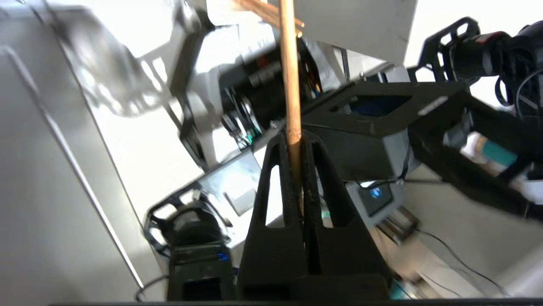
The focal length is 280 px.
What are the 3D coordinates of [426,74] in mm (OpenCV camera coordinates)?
(341, -183, 594)

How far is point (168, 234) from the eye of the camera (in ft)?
1.546

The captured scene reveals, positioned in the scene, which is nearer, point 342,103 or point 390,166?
point 390,166

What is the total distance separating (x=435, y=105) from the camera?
31.1 cm

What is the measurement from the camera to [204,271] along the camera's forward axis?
35.8 cm

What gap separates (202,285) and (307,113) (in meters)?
0.318

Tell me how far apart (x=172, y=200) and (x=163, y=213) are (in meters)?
0.026

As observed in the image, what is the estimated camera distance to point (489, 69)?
1.697 feet

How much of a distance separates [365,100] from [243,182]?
9.94 inches

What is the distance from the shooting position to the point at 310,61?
74.3 cm

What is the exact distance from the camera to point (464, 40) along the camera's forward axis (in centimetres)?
56.3

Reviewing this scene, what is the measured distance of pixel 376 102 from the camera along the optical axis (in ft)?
1.414

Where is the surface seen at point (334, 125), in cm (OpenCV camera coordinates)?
(9.1, -4.6, 38.7)

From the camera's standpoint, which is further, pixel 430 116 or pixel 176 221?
pixel 176 221

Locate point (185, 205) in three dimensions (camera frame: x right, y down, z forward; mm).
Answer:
(-146, 82, 477)

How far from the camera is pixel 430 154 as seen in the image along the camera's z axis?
291 mm

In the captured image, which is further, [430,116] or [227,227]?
[227,227]

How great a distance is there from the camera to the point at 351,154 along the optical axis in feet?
1.200

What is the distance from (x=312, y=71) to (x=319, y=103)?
0.287 metres

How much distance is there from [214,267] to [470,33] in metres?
0.678

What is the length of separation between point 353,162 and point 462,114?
133 mm
